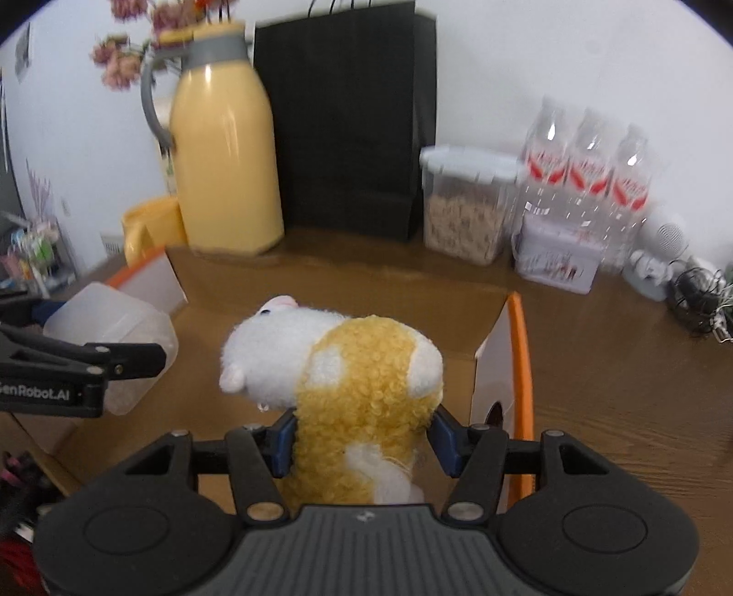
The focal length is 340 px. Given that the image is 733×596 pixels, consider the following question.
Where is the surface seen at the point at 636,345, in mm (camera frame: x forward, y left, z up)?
(287, -295, -15)

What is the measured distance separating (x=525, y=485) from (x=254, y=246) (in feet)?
1.31

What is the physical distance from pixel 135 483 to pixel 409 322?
0.23 metres

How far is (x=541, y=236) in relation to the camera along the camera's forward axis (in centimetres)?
34.4

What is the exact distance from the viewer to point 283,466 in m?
0.10

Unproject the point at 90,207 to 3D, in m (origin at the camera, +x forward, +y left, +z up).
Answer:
(0.931, 1.071, 0.482)

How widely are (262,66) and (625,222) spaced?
55.0 cm

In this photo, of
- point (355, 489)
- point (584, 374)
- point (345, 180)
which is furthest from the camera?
point (345, 180)

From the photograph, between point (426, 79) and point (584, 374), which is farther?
point (426, 79)

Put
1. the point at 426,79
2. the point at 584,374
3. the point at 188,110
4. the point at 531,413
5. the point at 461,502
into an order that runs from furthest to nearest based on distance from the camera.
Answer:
1. the point at 426,79
2. the point at 188,110
3. the point at 584,374
4. the point at 531,413
5. the point at 461,502

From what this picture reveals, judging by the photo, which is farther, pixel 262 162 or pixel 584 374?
pixel 262 162

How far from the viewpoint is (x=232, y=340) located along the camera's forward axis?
15.6 centimetres

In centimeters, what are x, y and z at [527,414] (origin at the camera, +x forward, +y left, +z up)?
(14.4, -7.5, -3.9)

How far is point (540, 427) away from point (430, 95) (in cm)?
41.1

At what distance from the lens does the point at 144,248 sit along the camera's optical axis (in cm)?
35.9

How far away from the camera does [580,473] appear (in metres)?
0.07

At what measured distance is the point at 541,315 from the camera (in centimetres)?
32.4

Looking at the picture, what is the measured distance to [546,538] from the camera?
0.04 meters

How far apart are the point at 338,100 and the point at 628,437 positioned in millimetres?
478

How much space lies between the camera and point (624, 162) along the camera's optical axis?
1.016ft

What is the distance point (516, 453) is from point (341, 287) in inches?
7.88

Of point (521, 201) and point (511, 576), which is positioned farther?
point (521, 201)

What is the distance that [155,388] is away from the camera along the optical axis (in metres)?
0.25
